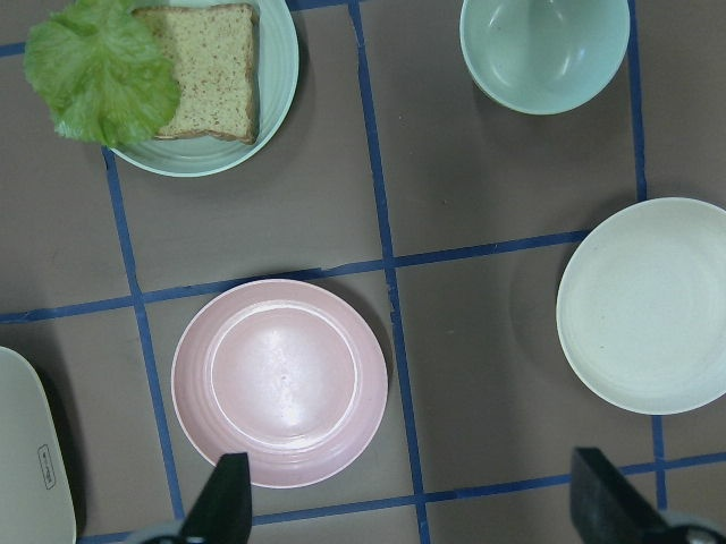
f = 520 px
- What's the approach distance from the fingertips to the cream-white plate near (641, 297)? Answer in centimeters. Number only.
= 34
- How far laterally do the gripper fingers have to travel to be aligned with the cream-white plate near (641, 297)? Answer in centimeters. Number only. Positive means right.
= 25
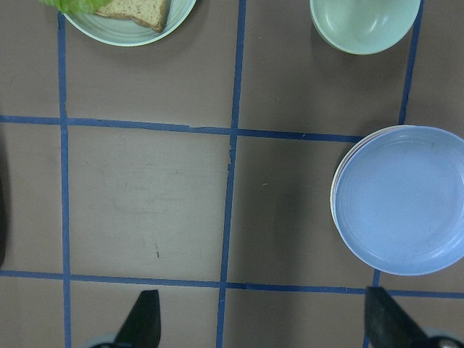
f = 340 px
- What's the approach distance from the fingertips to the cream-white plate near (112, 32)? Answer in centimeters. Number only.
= 31
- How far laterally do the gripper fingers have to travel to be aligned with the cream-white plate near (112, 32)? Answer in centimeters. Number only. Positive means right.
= -18
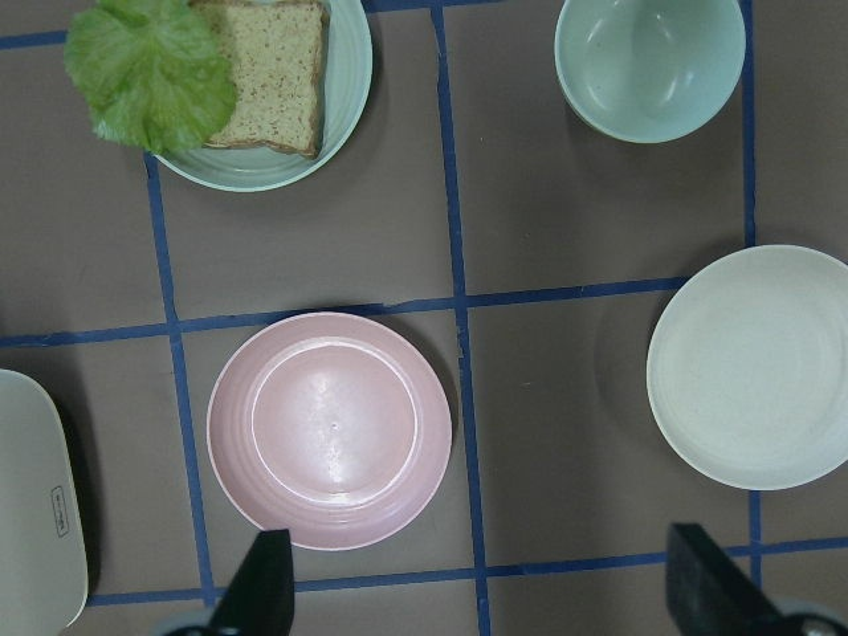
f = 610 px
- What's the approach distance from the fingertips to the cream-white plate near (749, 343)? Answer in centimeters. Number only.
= 36
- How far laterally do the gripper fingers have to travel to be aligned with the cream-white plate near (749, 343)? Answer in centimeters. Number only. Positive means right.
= 26
